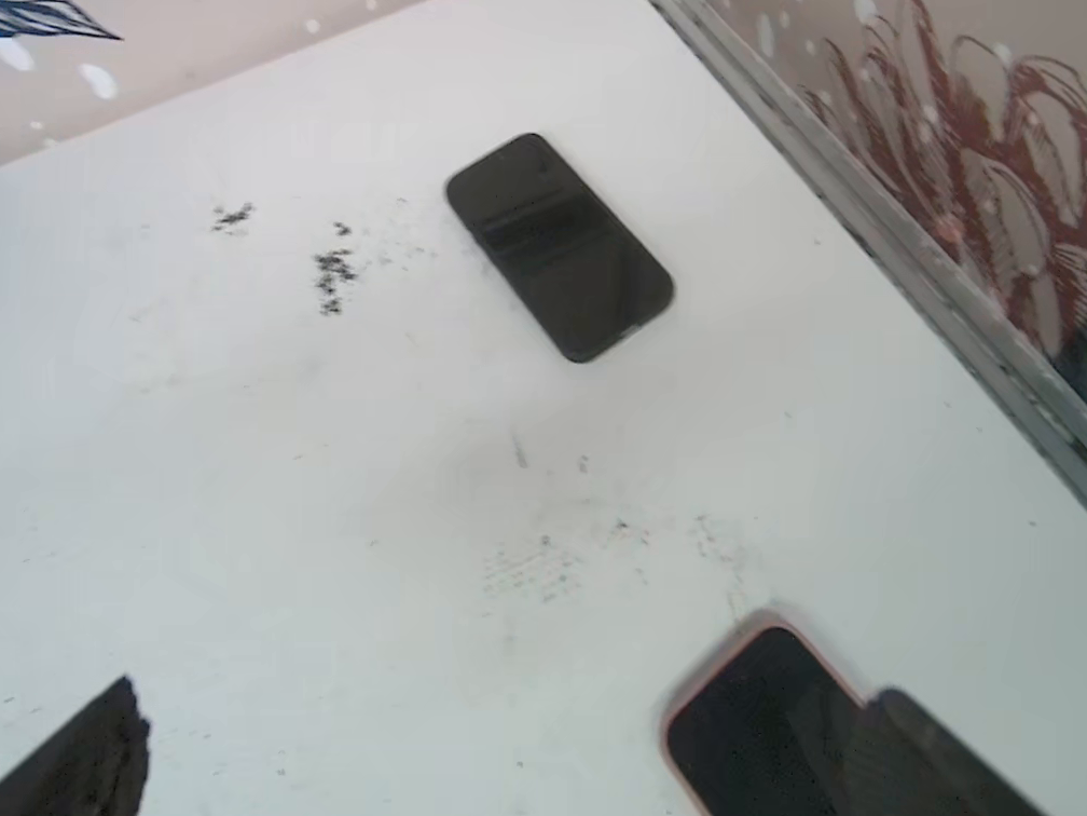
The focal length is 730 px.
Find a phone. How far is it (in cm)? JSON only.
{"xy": [579, 270], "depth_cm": 41.3}
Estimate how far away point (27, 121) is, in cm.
55.1
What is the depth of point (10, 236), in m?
0.505
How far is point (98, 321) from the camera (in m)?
0.454
